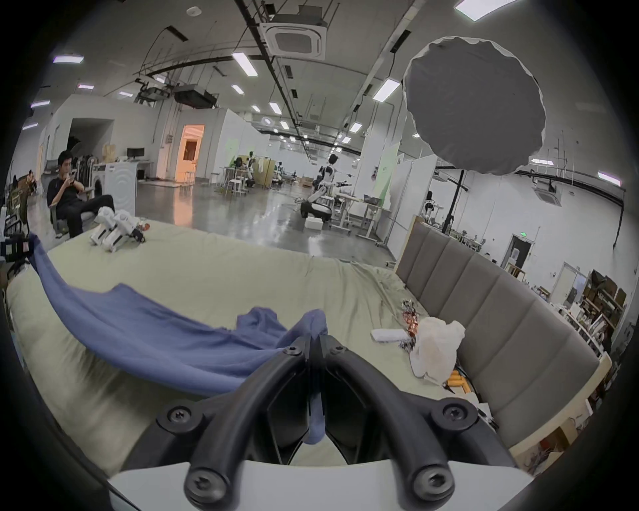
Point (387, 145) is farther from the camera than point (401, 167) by 162 centimetres.
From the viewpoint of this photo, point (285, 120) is 630 centimetres away.
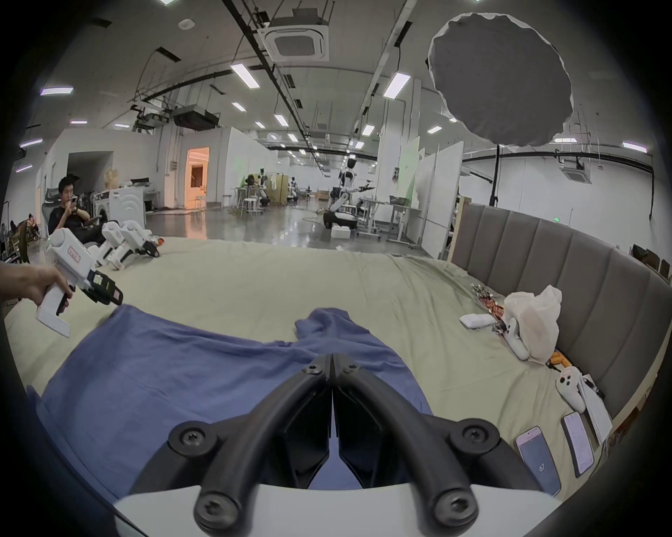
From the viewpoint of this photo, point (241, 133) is 554 centimetres away.
